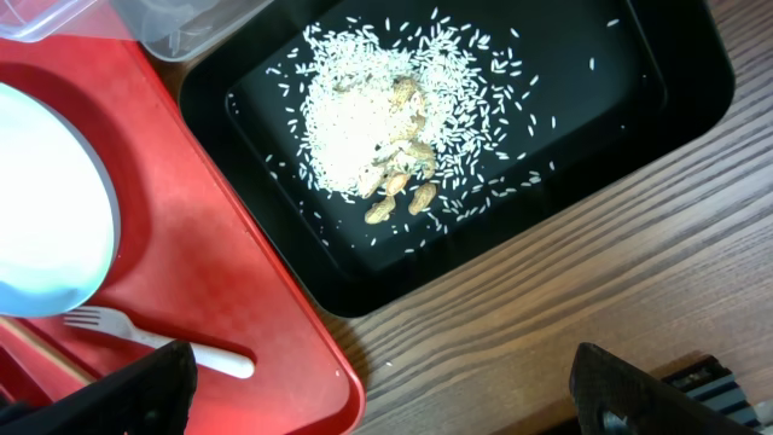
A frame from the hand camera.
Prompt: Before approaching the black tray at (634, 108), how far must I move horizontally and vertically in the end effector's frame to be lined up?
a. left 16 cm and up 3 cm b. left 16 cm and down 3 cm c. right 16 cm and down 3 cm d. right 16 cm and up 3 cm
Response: d. right 16 cm and up 3 cm

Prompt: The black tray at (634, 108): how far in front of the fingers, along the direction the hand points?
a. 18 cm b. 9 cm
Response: a. 18 cm

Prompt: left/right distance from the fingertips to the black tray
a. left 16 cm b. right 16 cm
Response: b. right 16 cm

